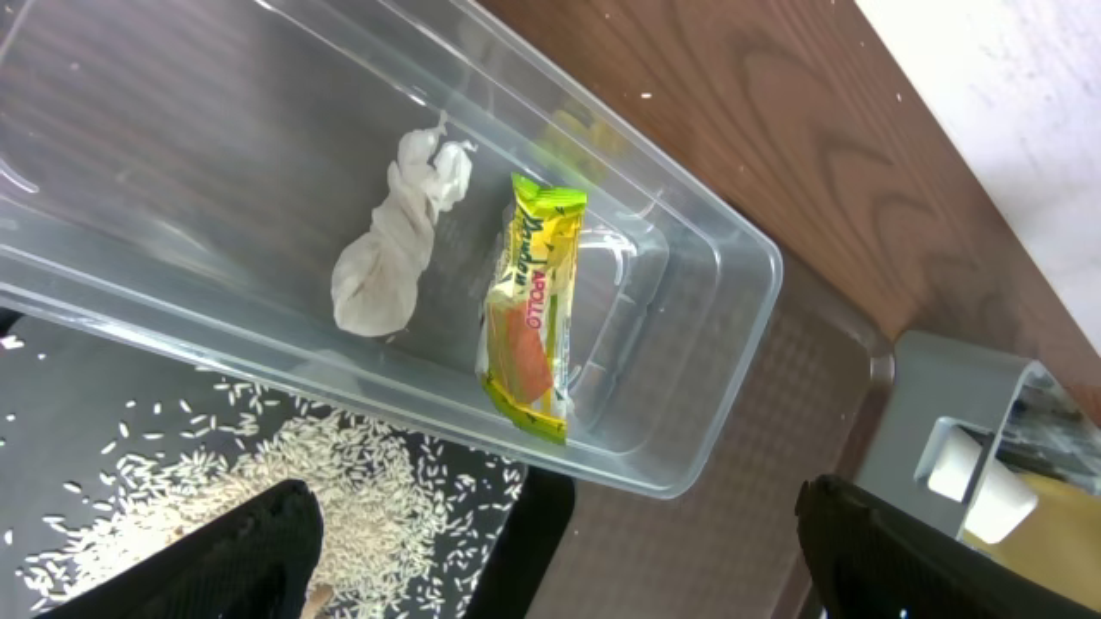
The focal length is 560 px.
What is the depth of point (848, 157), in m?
0.444
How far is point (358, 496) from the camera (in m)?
0.287
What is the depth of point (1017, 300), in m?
0.635
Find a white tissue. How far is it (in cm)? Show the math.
Position in the image: (381, 267)
Endpoints: (354, 332), (445, 128)
Span in the image = sqrt((445 - 354)^2 + (332 - 128)^2) = 223 px
Actual span ≈ 10.2 cm
Distance from the camera = focal length * actual span / span in the image = 560 * 10.2 / 223 = 25.6 cm
